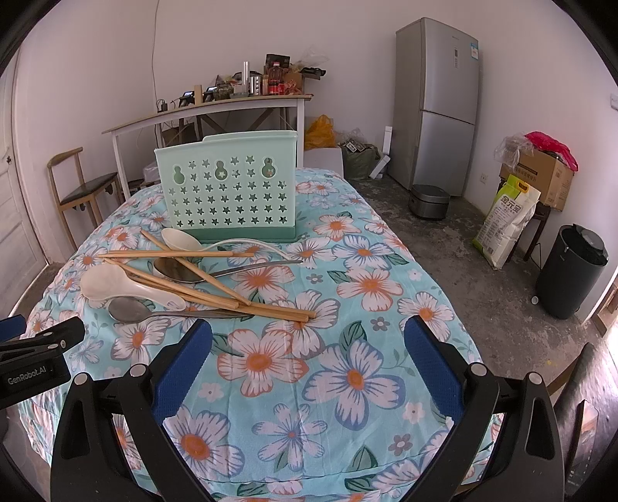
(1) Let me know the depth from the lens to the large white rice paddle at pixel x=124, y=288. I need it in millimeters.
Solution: 217 millimeters
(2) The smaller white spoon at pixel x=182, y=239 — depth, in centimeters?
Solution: 28.9 centimeters
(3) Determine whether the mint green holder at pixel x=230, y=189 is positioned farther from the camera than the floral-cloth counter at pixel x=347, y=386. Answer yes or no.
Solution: yes
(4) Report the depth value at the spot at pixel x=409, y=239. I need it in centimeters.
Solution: 129.2 centimeters
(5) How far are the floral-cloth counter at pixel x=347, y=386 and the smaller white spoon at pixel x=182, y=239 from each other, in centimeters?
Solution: 26.6 centimeters
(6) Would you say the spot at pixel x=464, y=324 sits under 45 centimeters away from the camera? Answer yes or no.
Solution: no
